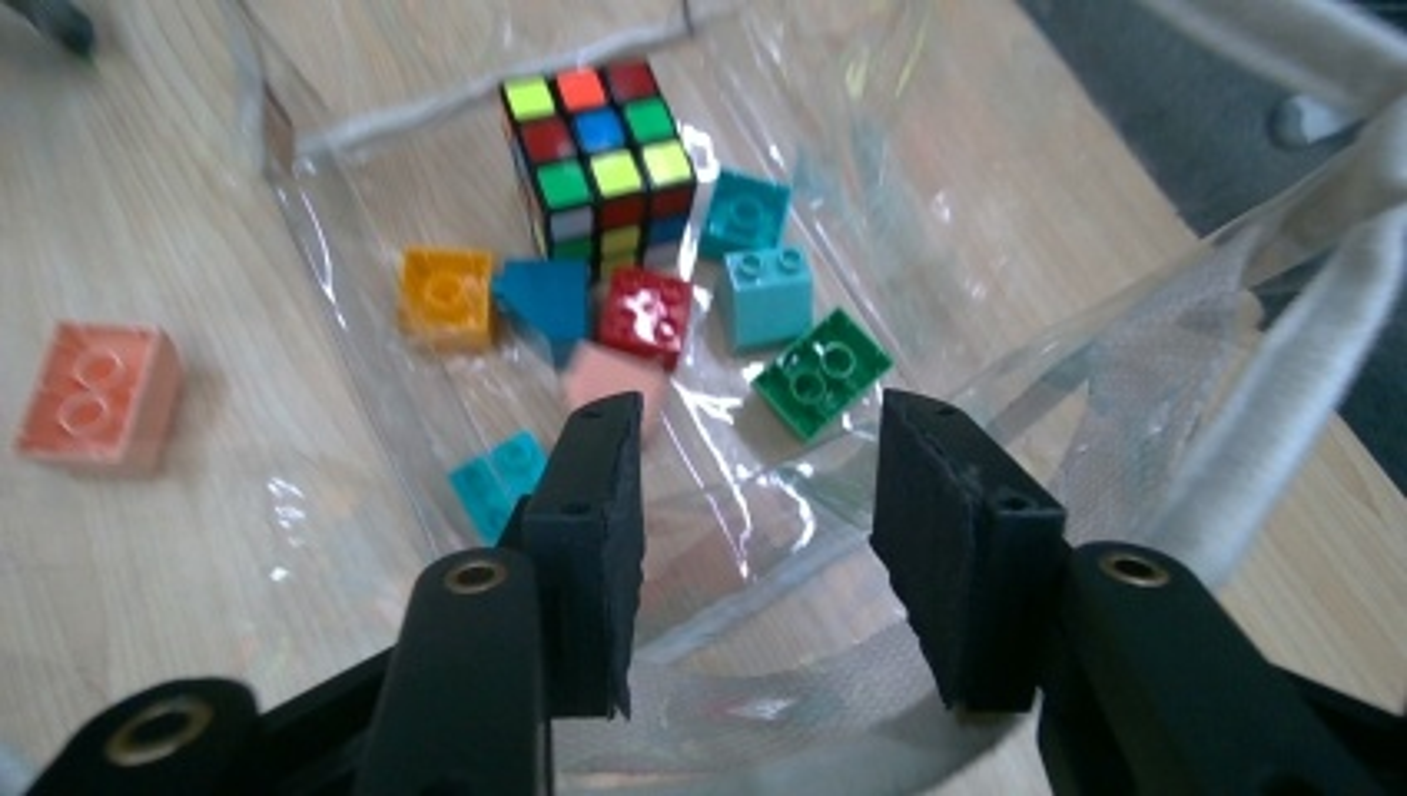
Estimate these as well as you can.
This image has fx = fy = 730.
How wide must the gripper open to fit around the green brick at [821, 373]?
1.2 inches
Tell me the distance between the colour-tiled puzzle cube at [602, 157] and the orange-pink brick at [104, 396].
7.0 inches
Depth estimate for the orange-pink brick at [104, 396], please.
9.1 inches
